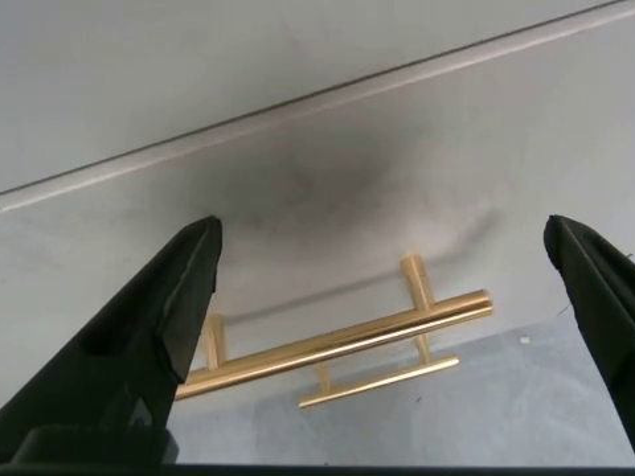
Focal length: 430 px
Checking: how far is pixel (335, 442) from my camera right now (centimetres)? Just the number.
58.2
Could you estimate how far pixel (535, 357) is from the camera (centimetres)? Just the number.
55.5
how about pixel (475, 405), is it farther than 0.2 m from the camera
Yes
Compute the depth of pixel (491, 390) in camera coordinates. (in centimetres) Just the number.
55.4
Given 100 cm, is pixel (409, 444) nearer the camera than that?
Yes
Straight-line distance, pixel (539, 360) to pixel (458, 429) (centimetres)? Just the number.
14.1
